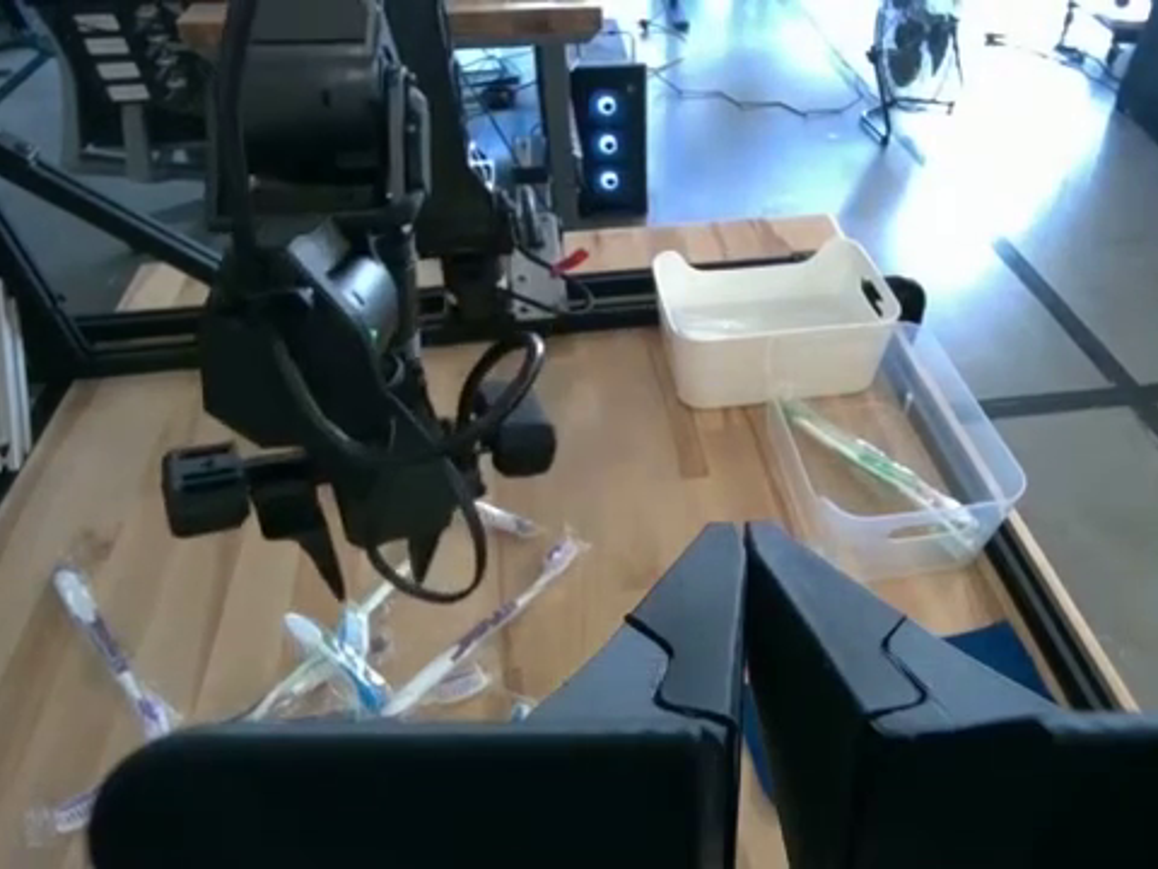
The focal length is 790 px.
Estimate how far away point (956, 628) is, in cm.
52.3
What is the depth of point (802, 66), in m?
3.623
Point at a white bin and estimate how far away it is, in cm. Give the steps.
Position in the image: (816, 302)
Opposite edges: (666, 331), (897, 314)
Apparent size = sqrt((897 - 666)**2 + (331 - 314)**2) = 232 px
Physical size ~ 20.1 cm
Depth = focal length * physical size / apparent size = 790 * 20.1 / 232 = 68.4 cm
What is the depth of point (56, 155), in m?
2.684
